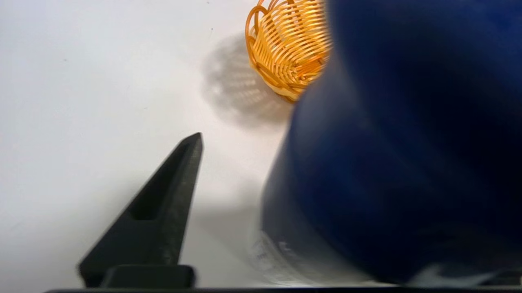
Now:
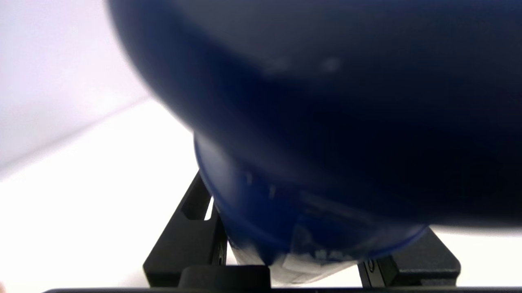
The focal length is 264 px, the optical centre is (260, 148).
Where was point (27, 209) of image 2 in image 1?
out of view
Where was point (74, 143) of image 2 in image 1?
out of view
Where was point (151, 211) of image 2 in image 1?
[79, 70]
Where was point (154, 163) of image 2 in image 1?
[89, 16]
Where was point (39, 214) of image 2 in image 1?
out of view
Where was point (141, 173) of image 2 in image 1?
[70, 25]
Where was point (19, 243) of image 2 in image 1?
out of view
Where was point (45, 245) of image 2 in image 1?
out of view
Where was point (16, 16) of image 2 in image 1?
out of view
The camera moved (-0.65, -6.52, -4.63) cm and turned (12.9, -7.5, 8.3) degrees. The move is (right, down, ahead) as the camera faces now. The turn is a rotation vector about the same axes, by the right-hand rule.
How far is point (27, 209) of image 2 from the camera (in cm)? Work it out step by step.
In image 1: out of view, so can't triangulate
Depth ≈ 31.8 cm
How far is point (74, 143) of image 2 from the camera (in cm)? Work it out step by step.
In image 1: out of view, so can't triangulate
Depth ≈ 37.3 cm
